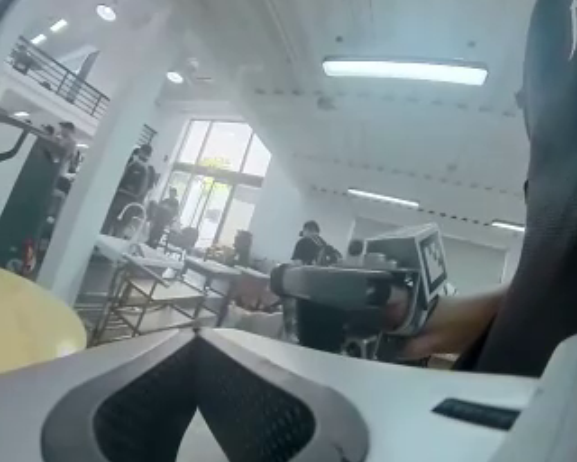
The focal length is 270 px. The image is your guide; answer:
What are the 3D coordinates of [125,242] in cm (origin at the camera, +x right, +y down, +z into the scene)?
(-125.3, 12.6, 188.2)

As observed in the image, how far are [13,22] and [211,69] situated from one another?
176.1 cm

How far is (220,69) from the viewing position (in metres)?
2.344

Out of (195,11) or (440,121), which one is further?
(440,121)

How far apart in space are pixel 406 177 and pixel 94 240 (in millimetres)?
4422

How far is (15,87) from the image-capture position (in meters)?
3.425

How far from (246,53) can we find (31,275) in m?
2.743

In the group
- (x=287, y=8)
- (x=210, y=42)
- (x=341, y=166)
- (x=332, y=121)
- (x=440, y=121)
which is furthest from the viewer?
(x=341, y=166)

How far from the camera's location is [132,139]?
5.295 ft

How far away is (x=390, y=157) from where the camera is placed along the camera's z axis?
12.965 ft

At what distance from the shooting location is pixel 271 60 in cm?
242.1

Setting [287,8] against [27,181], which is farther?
[287,8]

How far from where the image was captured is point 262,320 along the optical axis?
3.162 metres

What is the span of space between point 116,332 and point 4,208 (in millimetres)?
1183

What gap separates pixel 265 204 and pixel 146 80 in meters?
4.560

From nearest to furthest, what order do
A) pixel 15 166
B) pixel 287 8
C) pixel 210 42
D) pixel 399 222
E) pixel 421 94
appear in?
pixel 15 166, pixel 287 8, pixel 210 42, pixel 421 94, pixel 399 222

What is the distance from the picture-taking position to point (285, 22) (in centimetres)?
189.5

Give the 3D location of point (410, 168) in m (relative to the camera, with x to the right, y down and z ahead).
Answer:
(1.847, -0.872, 4.103)

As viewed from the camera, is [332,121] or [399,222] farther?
[399,222]

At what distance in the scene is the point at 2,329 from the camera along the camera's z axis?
1.244 feet

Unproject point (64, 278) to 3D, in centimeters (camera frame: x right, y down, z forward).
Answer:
(-142.4, 37.5, 139.3)

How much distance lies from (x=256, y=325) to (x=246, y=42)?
302.9cm

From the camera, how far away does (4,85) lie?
3.199m
